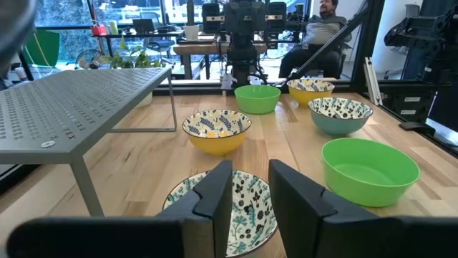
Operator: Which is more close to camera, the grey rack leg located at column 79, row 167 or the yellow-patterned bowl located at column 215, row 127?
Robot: the grey rack leg
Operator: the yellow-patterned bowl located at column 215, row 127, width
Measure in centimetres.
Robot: ~10.7 cm
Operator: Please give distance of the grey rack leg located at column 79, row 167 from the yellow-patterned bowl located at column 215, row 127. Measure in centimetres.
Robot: ~29.0 cm
